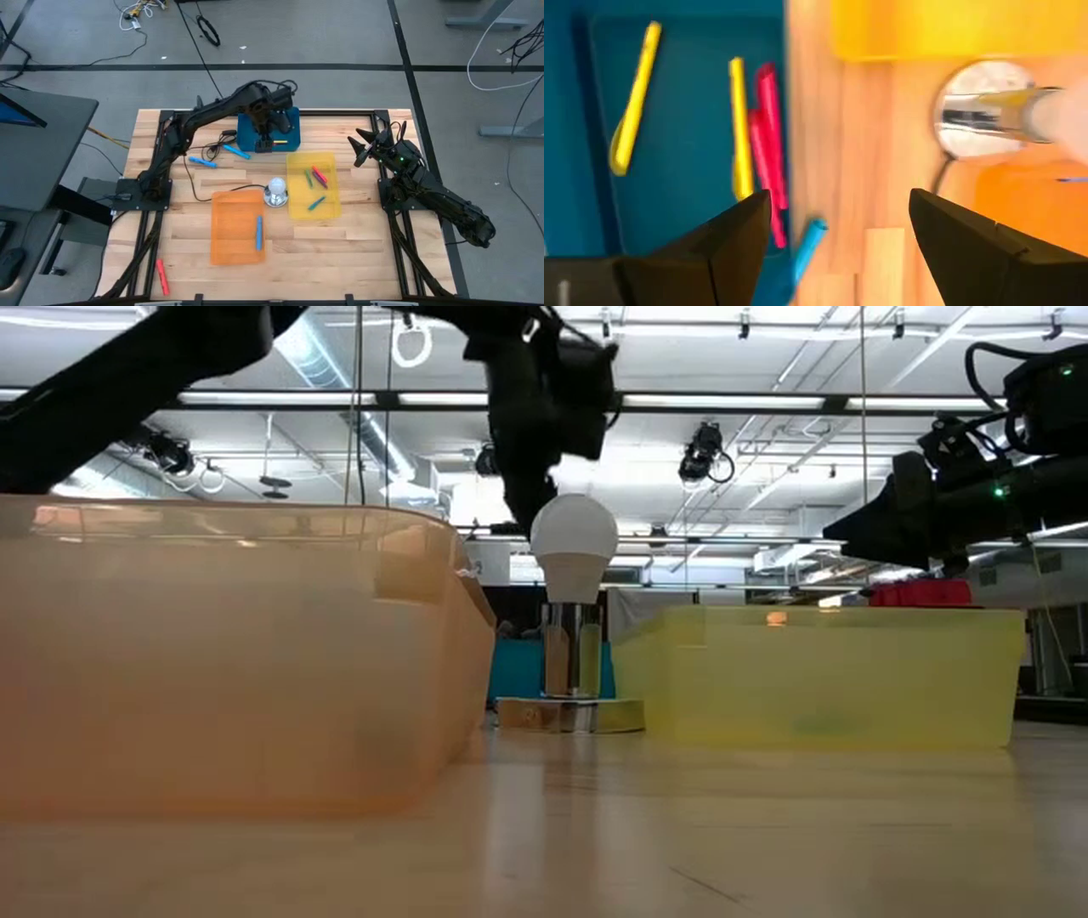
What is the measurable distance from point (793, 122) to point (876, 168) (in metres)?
0.092

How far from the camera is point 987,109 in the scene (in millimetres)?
229

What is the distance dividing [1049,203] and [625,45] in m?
0.436

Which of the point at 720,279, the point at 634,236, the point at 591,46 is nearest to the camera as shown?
the point at 720,279

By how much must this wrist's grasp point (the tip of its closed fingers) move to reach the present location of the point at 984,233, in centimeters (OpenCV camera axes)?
(3.2, 0.0, -4.1)

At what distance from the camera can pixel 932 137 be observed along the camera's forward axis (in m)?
0.265

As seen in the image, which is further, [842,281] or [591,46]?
[842,281]

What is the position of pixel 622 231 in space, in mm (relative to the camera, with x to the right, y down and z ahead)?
(-190, 73, 263)

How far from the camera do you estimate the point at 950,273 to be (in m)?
0.080

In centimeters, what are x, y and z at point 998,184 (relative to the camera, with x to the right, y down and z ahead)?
(18.4, 3.0, 27.9)

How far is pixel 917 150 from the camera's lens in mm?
267

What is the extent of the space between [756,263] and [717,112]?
0.191m

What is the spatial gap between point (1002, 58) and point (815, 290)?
29.3 cm

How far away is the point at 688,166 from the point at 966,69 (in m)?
0.271

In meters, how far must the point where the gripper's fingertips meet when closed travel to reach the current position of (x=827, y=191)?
0.161

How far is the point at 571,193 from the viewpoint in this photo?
0.737 ft

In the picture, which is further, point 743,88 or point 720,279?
point 743,88

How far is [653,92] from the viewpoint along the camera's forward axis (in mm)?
241

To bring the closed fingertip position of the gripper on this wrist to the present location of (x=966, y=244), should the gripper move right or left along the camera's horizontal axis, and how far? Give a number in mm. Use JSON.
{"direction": "right", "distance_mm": 29}

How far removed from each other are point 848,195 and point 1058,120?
16.9 centimetres

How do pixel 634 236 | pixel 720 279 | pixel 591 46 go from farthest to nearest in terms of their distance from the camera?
pixel 634 236
pixel 591 46
pixel 720 279

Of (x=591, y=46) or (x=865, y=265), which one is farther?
(x=865, y=265)

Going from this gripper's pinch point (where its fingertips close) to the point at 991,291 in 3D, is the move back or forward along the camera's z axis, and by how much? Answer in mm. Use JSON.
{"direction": "back", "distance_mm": 45}

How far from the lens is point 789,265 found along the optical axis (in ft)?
0.889

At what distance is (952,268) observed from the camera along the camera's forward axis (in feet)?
0.260

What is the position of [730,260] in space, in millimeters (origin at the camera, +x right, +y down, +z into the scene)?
(-22, 26, 67)

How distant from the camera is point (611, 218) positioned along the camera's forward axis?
0.258 m
